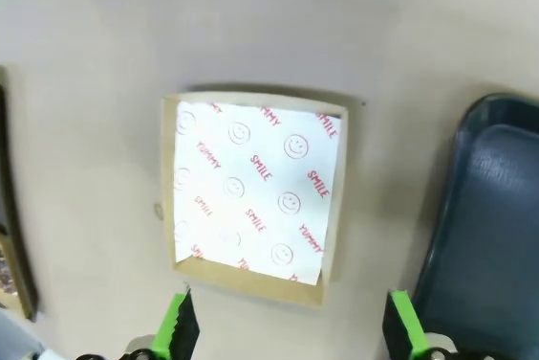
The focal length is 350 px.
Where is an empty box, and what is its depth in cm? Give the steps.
Pixel: (251, 191)
Endpoints: (162, 188), (340, 204)
Apparent size = √((340 - 162)² + (204 - 188)²) = 179 px
Actual size ≈ 13.5 cm
Depth = focal length · actual size / apparent size = 350 · 13.5 / 179 = 26.4 cm
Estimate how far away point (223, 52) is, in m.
0.24
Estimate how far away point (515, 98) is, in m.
0.17
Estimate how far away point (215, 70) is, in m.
0.24
